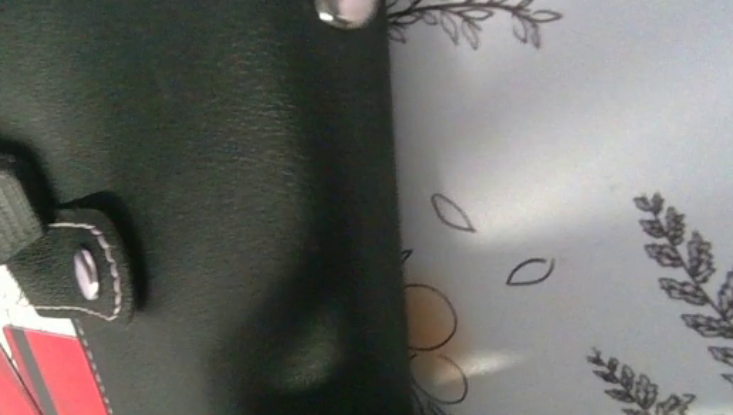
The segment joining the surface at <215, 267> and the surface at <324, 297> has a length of 1.9 centimetres.
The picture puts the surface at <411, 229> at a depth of 8.7 centimetres.
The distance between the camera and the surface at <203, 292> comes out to 8.9 centimetres.
